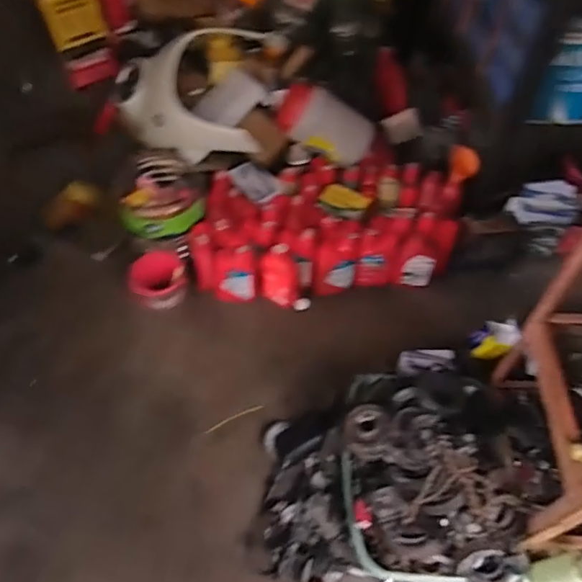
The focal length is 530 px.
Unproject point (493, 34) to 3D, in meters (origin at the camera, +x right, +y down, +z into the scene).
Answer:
(0.585, -0.742, 1.521)

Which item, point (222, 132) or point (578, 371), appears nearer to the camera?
point (578, 371)

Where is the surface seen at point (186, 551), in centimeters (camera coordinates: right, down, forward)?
(-24.3, 60.1, 124.2)

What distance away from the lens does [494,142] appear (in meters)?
1.49

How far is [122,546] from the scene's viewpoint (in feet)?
4.06

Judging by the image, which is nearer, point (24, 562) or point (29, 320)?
point (24, 562)

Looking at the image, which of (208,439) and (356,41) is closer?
(208,439)

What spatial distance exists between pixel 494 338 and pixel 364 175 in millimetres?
648

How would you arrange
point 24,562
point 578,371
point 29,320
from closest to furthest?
point 578,371
point 24,562
point 29,320

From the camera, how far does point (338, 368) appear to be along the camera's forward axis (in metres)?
1.44

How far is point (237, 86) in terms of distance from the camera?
1.71 meters

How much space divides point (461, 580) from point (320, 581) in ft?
1.01

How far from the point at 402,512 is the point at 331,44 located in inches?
58.74

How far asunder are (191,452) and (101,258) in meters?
0.67

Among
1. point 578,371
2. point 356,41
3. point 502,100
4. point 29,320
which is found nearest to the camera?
point 578,371

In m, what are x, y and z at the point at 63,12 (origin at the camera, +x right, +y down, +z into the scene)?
(-0.916, -1.123, 2.084)

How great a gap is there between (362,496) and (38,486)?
0.79 meters

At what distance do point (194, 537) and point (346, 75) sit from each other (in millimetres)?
1566

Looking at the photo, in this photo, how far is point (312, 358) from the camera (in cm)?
145.5

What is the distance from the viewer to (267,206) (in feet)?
5.15

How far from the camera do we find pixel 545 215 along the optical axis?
1.66 meters

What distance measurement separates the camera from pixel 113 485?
1294 millimetres

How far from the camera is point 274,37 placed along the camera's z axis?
5.819 feet
